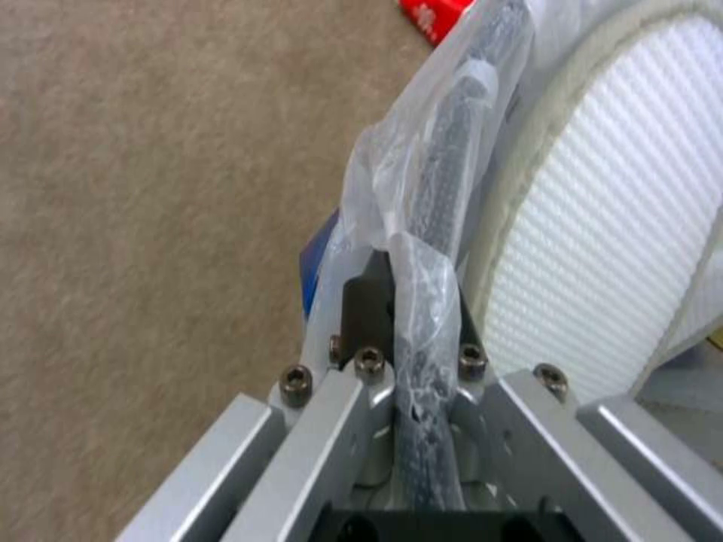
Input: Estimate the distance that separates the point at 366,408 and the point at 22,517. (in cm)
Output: A string stretched from the point at 366,408 to the point at 22,517 would measure 33.8 cm.
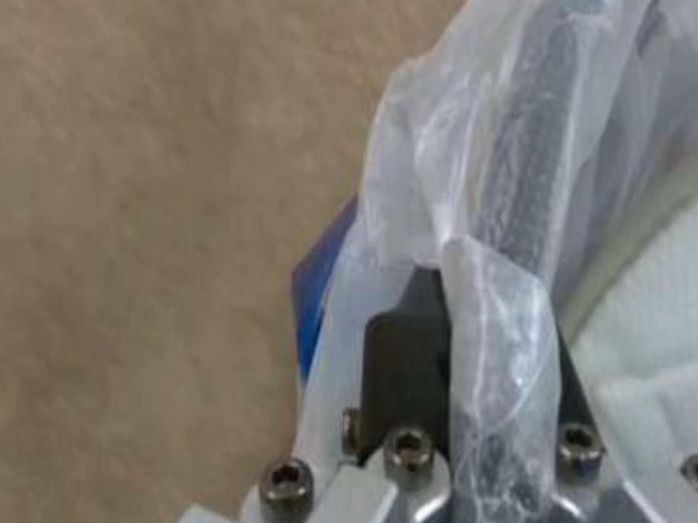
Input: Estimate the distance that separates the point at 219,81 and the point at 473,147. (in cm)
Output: A string stretched from the point at 219,81 to the point at 473,147 would measure 35.3 cm.
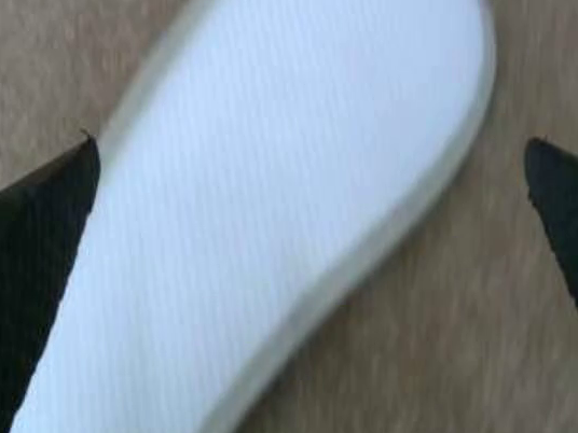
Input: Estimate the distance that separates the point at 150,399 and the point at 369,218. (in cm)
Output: A string stretched from the point at 150,399 to the point at 369,218 would measure 8.9 cm.
